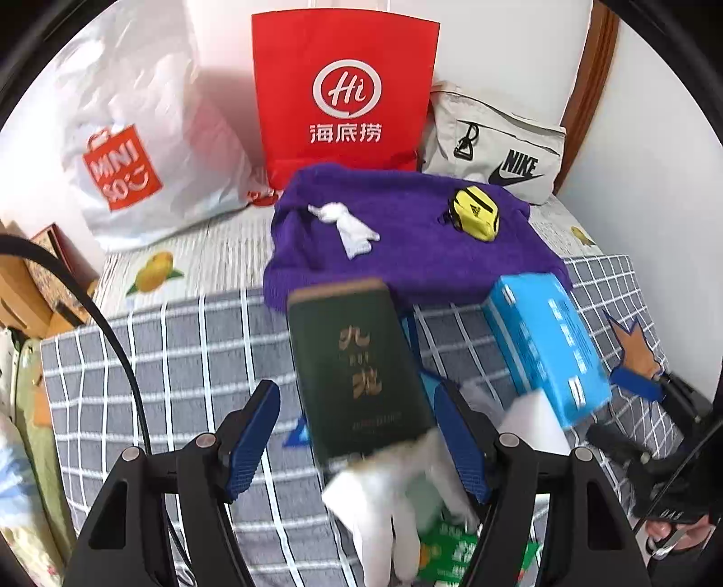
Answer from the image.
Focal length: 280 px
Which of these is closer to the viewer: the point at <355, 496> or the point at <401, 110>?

The point at <355, 496>.

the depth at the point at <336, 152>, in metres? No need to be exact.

Around 0.34 metres.

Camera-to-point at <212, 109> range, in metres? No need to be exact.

Around 0.23 metres.

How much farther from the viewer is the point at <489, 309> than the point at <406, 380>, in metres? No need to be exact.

Around 0.10 metres.

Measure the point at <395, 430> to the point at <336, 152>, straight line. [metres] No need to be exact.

Around 0.35 metres.

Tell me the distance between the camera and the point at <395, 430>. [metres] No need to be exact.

Around 0.15 metres.

